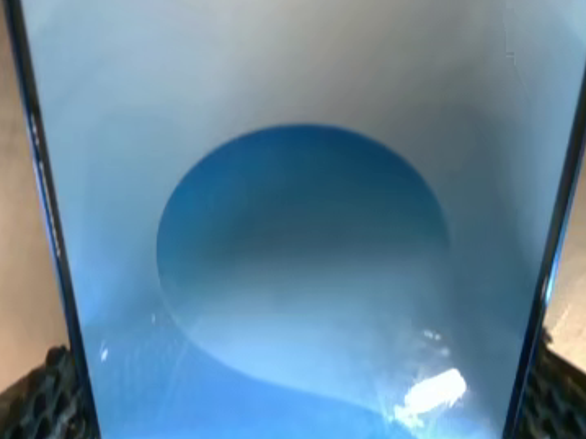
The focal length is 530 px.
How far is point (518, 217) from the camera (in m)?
0.076
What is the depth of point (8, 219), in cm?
9.3
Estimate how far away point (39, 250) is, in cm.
9.5
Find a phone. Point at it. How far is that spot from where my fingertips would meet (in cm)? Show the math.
Where the fingertips would meet: pixel (302, 378), depth ≈ 9.5 cm
Phone: pixel (309, 61), depth ≈ 6.9 cm
Ahead = object depth - fingertip depth = 6.9 - 9.5 = -2.6 cm
Right of the fingertips ≈ 0.1 cm
Down from the fingertips ≈ -5.0 cm
Straight-line distance = √(ahead² + right² + down²) = √((-2.6)² + 0.1² + (-5.0)²) = 5.6 cm
